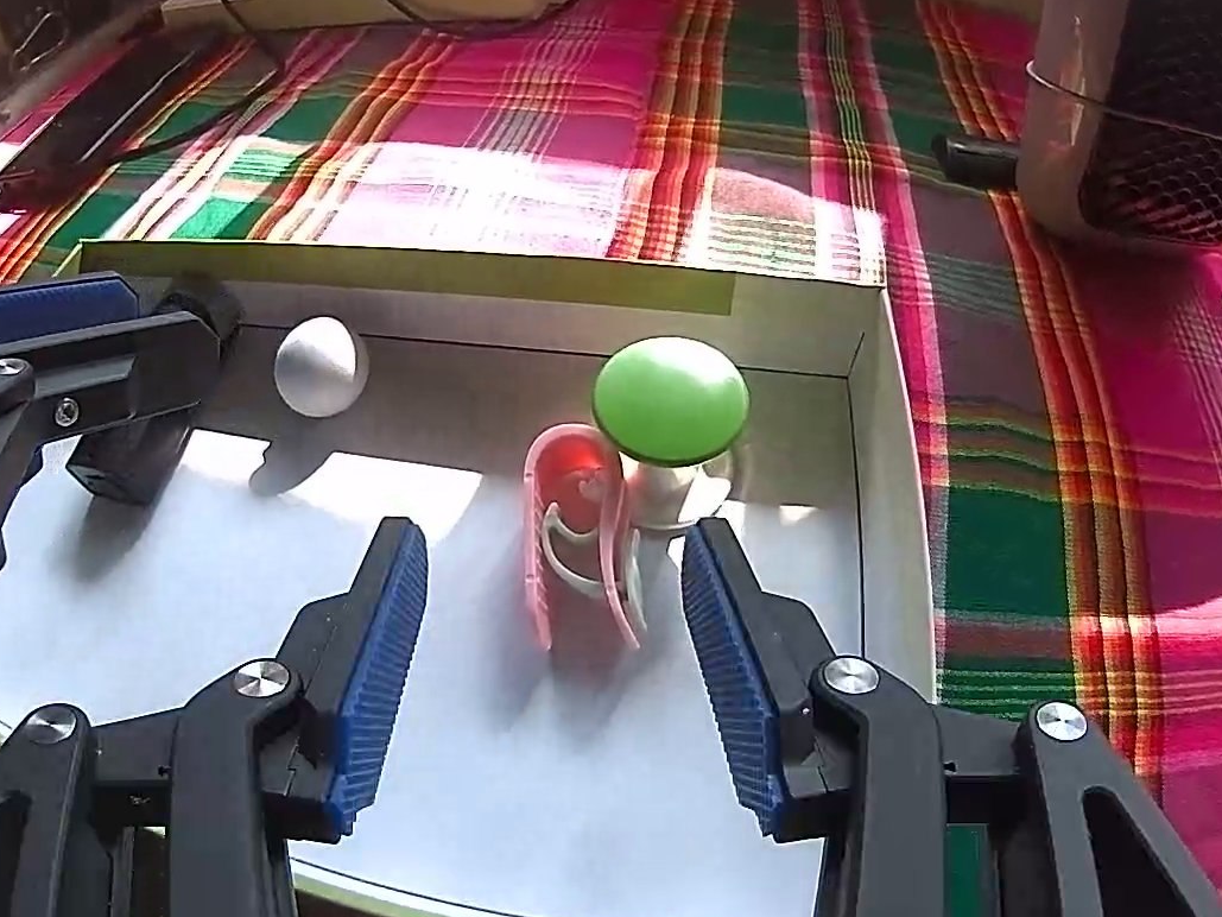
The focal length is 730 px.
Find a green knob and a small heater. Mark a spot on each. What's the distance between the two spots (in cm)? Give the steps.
Green knob: at (668, 397), depth ≈ 15.4 cm
Small heater: at (1143, 160), depth ≈ 18.2 cm
Difference in the image plane ≈ 19.4 cm
Depth difference = 18.2 − 15.4 = 2.8 cm
Distance = √(difference in the image plane² + depth difference²) = √(19.4² + 2.8²) = 19.6 cm
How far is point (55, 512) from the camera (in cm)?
17.8
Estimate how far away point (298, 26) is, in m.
0.39
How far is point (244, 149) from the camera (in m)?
0.29
